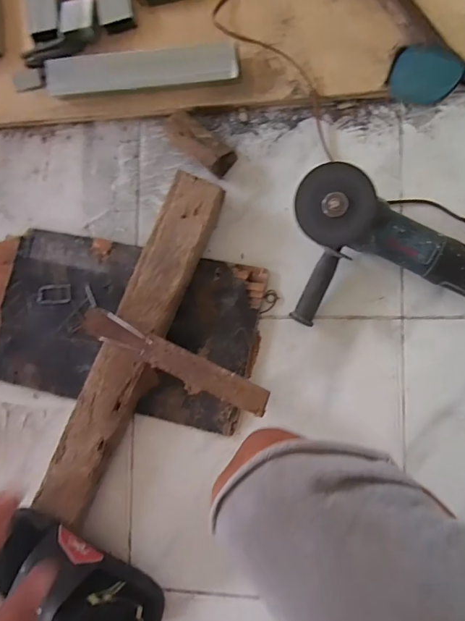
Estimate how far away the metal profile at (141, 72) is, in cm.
63.4
